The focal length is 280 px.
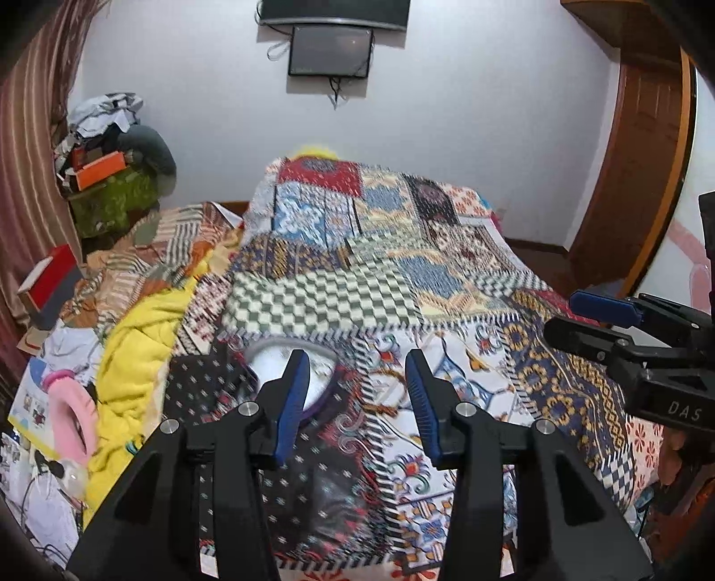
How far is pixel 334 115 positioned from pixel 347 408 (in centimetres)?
142.4

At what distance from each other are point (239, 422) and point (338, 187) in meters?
0.724

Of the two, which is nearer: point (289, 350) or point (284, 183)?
point (289, 350)

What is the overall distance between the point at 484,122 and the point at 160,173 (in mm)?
1943

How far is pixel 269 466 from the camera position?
0.213 ft

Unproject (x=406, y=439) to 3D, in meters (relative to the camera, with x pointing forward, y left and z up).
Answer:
(0.240, -0.048, -0.150)

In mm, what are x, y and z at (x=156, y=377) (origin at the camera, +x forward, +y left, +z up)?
(275, 265, -118)

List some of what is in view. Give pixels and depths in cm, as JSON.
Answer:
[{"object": "patchwork bedspread", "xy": [402, 268], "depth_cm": 44.9}]

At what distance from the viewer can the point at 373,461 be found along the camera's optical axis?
217 millimetres

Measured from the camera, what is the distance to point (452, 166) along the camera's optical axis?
1481 millimetres

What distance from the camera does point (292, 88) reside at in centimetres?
110.8

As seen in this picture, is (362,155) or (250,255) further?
(362,155)

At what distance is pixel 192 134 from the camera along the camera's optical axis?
1.158m

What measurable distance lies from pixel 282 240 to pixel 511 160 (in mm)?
1636

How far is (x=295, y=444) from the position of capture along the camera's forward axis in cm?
22.4

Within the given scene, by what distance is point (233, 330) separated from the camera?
304mm

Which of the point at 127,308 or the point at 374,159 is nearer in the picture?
the point at 127,308

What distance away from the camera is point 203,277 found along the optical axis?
1.278 feet
